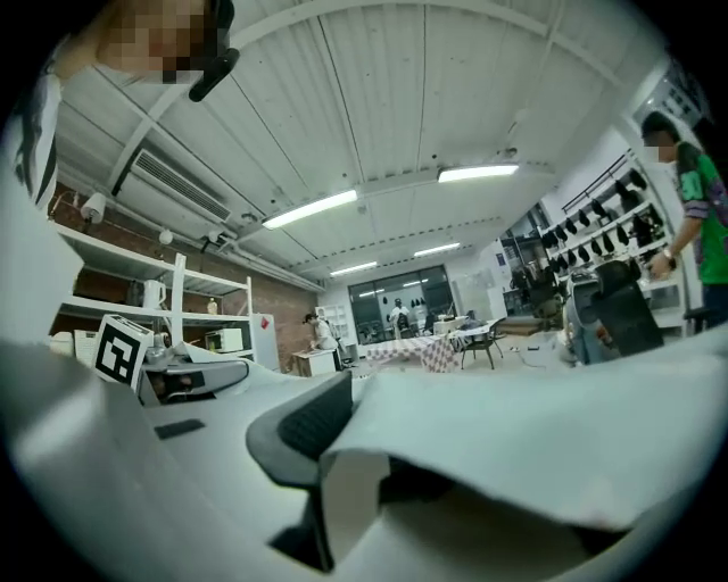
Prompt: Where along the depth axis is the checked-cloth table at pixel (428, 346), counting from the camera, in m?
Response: about 1.55 meters

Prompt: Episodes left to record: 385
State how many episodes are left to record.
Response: 385 episodes

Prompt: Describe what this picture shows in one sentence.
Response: A fisheye view of a bright workshop-like room with white shelves, chairs, tables, long ceiling lights and several people.

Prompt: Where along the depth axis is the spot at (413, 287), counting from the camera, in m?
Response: about 4.65 meters

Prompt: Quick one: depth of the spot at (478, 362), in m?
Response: about 2.51 meters

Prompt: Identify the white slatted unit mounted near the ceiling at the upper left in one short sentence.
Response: It is an air conditioner.

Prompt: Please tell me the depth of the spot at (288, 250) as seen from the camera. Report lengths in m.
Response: about 3.48 meters

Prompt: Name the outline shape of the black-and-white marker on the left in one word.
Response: Square

